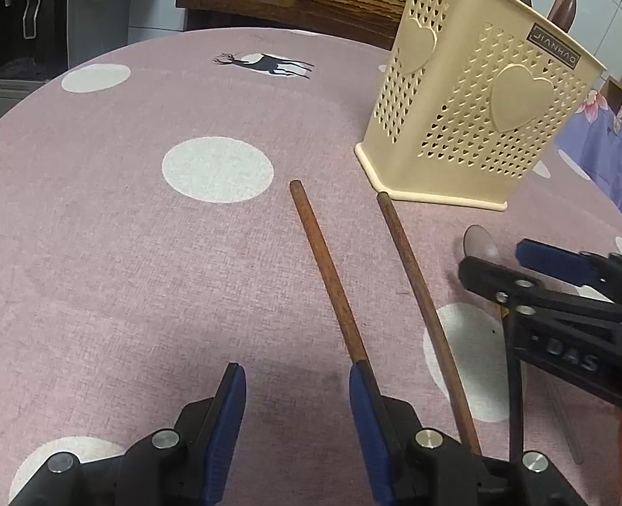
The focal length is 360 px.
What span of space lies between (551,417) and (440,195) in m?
0.17

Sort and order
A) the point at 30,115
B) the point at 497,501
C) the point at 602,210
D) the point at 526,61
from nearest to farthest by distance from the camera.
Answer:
the point at 497,501
the point at 526,61
the point at 30,115
the point at 602,210

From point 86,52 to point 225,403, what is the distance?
0.87 metres

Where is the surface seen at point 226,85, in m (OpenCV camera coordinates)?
(-0.075, -0.153, 0.299)

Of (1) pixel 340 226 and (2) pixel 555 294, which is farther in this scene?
(1) pixel 340 226

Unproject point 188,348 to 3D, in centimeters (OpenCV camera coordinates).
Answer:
(-5.0, 3.9, 13.9)

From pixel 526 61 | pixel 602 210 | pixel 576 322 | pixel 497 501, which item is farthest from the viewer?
pixel 602 210

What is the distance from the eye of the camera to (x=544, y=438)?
148 millimetres

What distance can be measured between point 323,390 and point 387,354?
0.04 m

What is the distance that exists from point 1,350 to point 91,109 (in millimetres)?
207

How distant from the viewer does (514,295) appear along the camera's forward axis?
14.3cm

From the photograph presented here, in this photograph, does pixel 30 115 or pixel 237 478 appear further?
pixel 30 115

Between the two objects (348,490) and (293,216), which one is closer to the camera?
(348,490)

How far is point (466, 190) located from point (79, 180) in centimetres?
26.5

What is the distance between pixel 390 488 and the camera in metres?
0.06

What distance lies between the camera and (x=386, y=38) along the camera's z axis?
24.88 inches

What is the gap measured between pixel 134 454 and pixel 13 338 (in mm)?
104

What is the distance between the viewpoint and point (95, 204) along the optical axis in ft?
0.58

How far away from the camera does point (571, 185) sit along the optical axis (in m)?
0.39

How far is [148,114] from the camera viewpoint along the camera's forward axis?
244mm

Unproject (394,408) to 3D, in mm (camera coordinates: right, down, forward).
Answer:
(23, 42, 90)

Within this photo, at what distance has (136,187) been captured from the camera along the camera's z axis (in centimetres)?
19.1

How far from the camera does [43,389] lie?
4.25 inches
